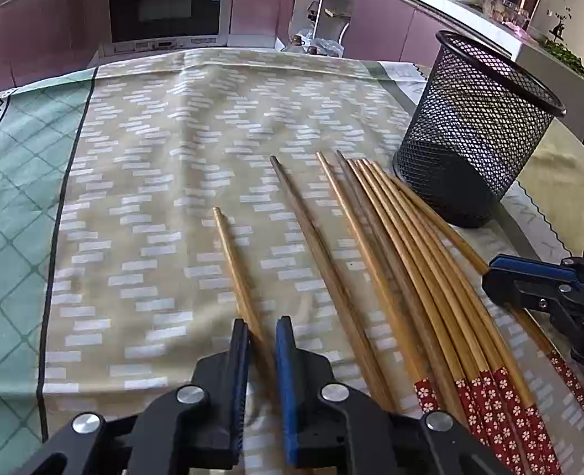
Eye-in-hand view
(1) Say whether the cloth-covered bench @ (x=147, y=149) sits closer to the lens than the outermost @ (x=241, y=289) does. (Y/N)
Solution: N
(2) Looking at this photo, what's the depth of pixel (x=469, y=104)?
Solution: 15.4 centimetres
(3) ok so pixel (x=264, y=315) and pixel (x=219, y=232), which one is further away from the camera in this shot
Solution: pixel (x=219, y=232)
